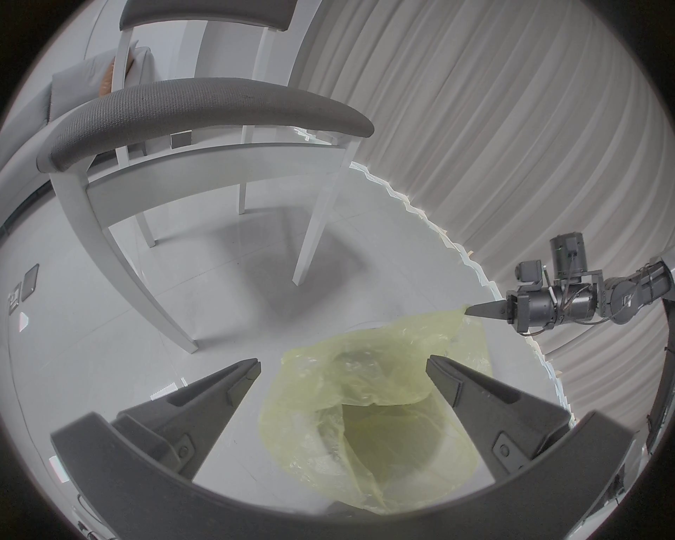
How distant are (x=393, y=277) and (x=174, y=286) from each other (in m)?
0.743

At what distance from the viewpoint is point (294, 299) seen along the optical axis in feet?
1.659

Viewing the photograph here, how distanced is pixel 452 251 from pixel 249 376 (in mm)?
1336

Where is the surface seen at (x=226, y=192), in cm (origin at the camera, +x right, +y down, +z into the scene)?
(-47.3, -33.4, 66.7)

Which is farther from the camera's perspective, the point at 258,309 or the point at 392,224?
the point at 392,224

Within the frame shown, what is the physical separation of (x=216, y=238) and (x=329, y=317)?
1.454ft

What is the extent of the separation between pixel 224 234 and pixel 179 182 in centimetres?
49.0

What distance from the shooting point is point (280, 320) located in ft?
1.495

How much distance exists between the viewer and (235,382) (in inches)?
2.44

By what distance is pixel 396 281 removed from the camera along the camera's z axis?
71.0cm

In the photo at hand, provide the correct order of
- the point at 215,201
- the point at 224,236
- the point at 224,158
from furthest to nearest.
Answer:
the point at 215,201, the point at 224,236, the point at 224,158

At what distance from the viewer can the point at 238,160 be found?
0.150 meters

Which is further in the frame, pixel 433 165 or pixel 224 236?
pixel 433 165

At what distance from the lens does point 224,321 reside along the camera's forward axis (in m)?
0.397

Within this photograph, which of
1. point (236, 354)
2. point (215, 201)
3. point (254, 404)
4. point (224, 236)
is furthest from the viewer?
point (215, 201)

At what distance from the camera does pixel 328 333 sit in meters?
0.484

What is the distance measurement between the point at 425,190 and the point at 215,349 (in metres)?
1.385

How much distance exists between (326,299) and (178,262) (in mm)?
462

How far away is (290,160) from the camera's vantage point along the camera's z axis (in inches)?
7.77

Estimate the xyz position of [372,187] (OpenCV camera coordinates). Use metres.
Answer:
(0.251, -0.602, 1.231)

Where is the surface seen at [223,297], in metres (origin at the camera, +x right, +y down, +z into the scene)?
(-0.301, 0.070, 0.429)

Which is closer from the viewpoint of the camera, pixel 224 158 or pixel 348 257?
pixel 224 158

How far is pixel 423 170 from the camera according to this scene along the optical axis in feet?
3.601
